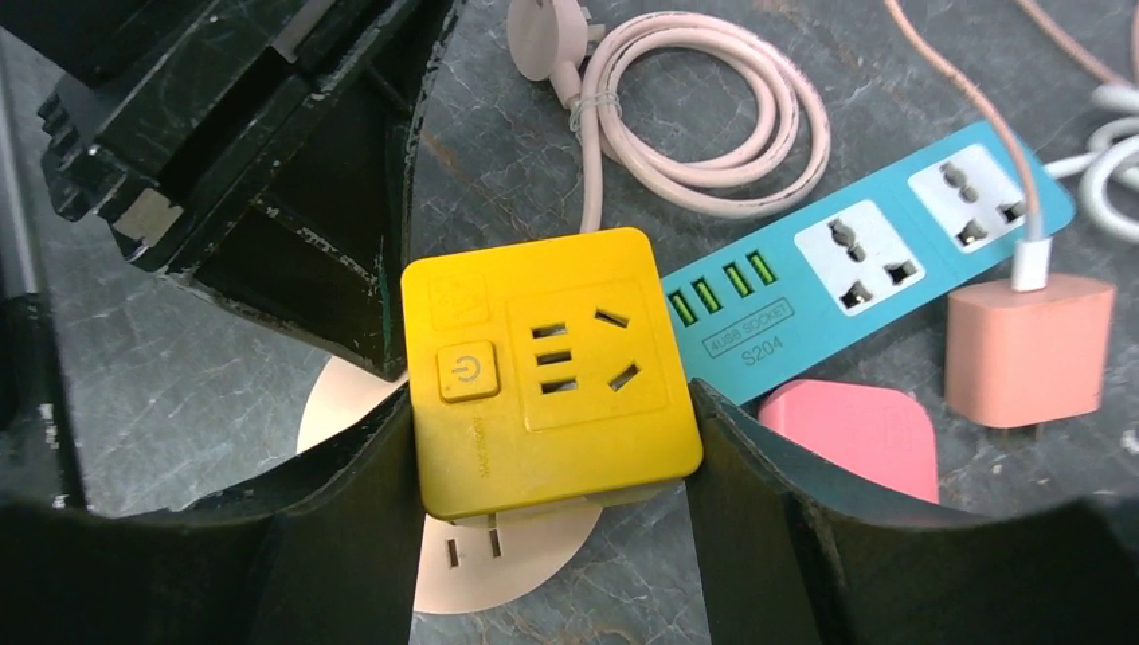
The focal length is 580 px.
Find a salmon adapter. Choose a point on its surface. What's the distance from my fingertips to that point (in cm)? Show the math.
Where the fingertips would meet: at (560, 390), depth ≈ 15.0 cm
Salmon adapter: at (1026, 343), depth ≈ 18.1 cm
Ahead = object depth − fingertip depth = 18.1 − 15.0 = 3.1 cm
Right of the fingertips ≈ 14.7 cm
Down from the fingertips ≈ -1.1 cm
Total distance = √(ahead² + right² + down²) = √(3.1² + 14.7² + (-1.1)²) = 15.1 cm
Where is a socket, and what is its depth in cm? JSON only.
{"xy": [472, 566], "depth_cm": 17.6}
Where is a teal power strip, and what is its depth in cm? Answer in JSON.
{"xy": [860, 269], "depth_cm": 19.6}
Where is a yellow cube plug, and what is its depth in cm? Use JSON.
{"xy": [544, 370], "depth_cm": 12.4}
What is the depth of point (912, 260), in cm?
19.7
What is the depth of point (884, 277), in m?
0.20
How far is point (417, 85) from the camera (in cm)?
13.9
